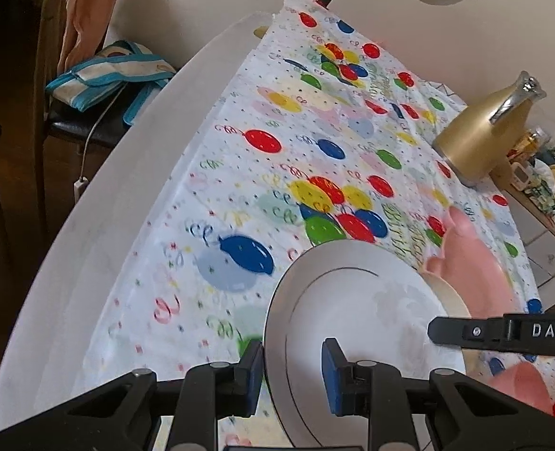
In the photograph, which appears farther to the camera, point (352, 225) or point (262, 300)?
point (352, 225)

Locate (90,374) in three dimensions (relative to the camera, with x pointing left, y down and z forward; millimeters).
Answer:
(123, 93, 193)

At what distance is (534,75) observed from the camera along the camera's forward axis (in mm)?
888

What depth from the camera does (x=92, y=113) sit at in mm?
743

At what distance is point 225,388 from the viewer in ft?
0.303

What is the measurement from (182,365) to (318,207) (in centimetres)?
23.8

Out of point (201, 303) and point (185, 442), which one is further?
point (201, 303)

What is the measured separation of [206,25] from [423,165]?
2.445ft

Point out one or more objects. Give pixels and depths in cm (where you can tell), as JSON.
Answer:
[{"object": "balloon-print birthday tablecloth", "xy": [250, 174], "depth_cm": 38.4}, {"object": "thin dark ring", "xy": [359, 326]}, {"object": "gold kettle", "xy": [483, 135], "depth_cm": 63.2}]

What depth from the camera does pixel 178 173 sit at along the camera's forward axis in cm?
33.6

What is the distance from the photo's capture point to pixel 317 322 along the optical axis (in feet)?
0.571

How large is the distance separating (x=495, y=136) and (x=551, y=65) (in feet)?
2.079

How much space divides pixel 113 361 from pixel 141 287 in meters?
0.061

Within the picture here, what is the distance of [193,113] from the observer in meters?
0.406

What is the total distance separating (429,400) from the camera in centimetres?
8.4

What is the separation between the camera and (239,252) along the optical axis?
312mm

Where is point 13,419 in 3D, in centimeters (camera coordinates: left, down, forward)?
(16.6, 11.2, 14.9)

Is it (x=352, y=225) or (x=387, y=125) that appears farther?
(x=387, y=125)
